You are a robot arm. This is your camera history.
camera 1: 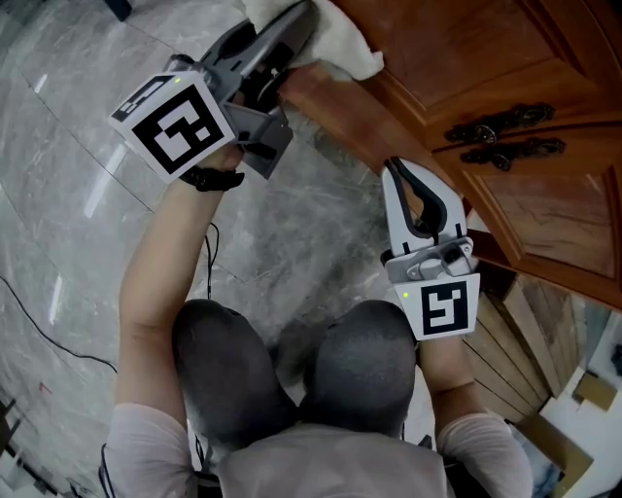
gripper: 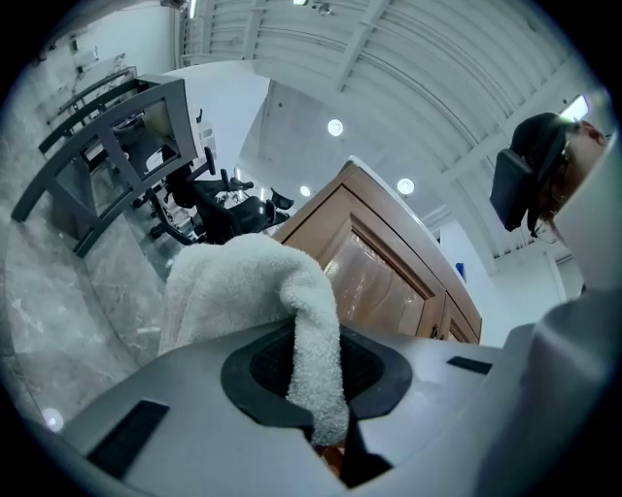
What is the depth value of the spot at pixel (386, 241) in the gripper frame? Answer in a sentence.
Measured from the camera, the spot at pixel (386, 241) in the gripper frame is 20 centimeters away.
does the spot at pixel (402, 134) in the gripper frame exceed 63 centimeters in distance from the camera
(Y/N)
Y
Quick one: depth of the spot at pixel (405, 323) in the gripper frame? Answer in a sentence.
The camera's distance to the spot at pixel (405, 323) in the gripper frame comes out to 18 centimeters.
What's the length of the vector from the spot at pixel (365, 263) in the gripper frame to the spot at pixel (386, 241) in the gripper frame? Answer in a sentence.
A string stretched from the spot at pixel (365, 263) in the gripper frame to the spot at pixel (386, 241) in the gripper frame would measure 6 centimeters.
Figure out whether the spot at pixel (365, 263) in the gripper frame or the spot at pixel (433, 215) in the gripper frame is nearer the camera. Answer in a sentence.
Measured from the camera, the closer of the spot at pixel (433, 215) in the gripper frame and the spot at pixel (365, 263) in the gripper frame is the spot at pixel (365, 263) in the gripper frame.
